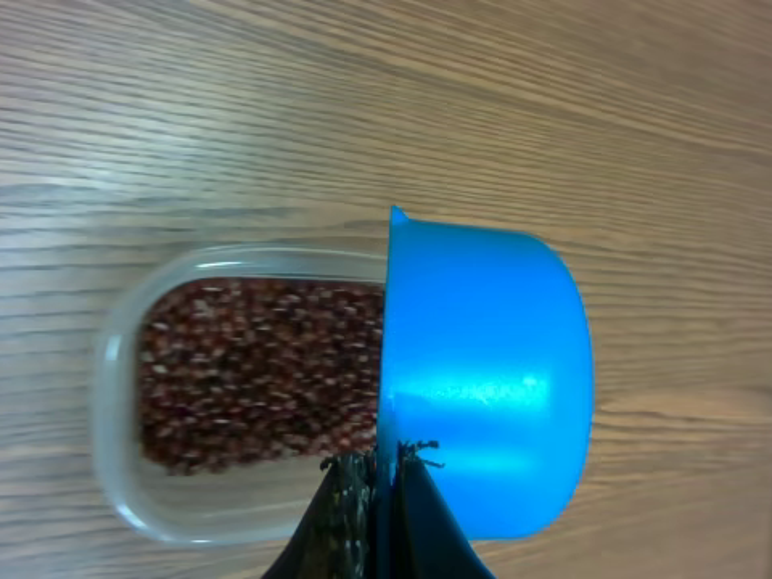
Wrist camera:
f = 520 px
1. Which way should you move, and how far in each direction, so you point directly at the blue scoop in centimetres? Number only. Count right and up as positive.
(+1.8, +1.9)
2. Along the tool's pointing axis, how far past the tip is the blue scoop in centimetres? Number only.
1.5
